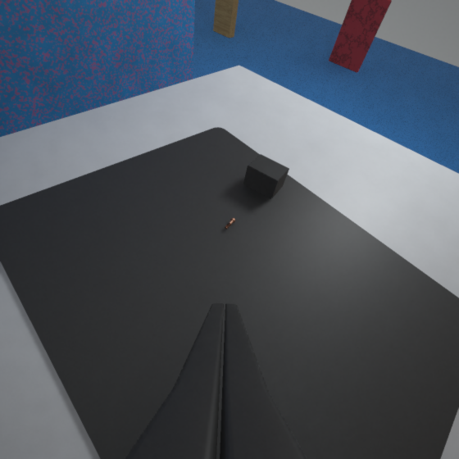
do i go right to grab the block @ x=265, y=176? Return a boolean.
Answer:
True
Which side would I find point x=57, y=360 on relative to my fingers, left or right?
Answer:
Left.
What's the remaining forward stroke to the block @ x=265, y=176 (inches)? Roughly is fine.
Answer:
9 inches.
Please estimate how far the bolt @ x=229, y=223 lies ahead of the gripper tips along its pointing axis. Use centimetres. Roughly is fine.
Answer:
20 centimetres.
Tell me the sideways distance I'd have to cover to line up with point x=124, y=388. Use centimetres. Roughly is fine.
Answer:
Left: 8 centimetres.
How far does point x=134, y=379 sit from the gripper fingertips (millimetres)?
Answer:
135 millimetres.
